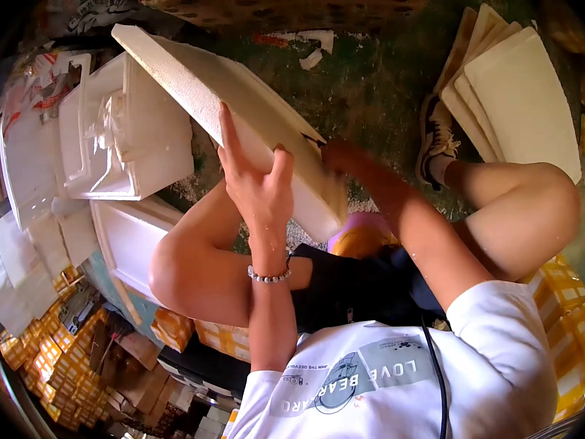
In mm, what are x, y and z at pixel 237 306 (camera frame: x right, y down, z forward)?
(-92, 143, 342)

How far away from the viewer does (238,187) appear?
268mm

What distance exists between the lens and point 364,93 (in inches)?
22.13

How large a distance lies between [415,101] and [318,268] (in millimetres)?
568

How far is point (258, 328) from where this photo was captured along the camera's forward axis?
1.043 feet

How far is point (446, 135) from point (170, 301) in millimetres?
724

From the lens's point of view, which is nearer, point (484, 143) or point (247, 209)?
point (247, 209)

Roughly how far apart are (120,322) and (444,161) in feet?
9.65

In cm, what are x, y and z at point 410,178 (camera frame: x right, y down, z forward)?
(38.1, -13.4, 64.6)

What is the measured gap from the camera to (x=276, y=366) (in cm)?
31.4

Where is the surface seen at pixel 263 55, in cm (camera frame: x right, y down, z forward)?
(-9.5, -51.7, 56.9)

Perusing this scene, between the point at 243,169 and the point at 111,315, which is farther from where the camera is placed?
the point at 111,315

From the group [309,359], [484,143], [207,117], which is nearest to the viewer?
[207,117]

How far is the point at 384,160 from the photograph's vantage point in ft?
2.11

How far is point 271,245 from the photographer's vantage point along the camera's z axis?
0.29 m

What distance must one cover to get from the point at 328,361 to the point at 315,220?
0.23 m

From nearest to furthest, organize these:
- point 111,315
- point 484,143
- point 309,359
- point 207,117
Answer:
1. point 207,117
2. point 309,359
3. point 484,143
4. point 111,315

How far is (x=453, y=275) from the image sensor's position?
21.8 centimetres

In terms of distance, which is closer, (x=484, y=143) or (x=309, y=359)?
(x=309, y=359)

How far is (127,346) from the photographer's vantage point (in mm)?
1740

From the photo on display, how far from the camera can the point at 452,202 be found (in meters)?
0.63

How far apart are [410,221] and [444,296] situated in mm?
120

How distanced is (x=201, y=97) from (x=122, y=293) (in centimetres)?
123.1
